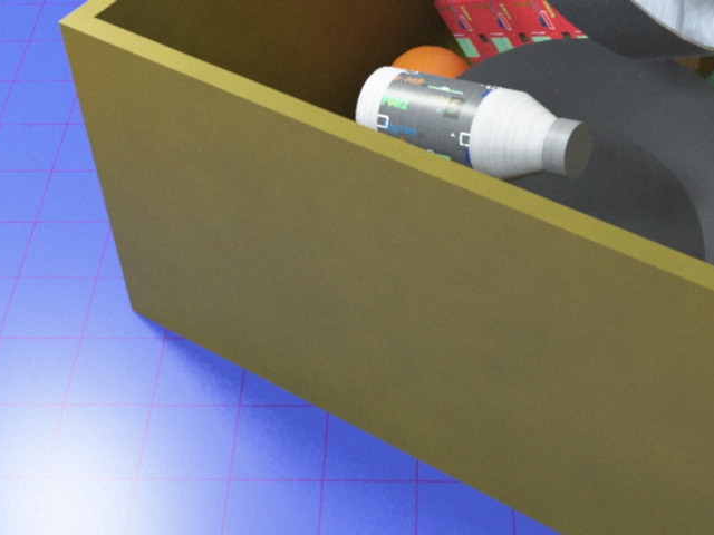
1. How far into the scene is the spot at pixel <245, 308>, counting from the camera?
Around 73.2cm
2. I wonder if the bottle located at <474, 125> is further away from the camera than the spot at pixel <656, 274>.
Yes
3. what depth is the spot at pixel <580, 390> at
Around 59.8cm
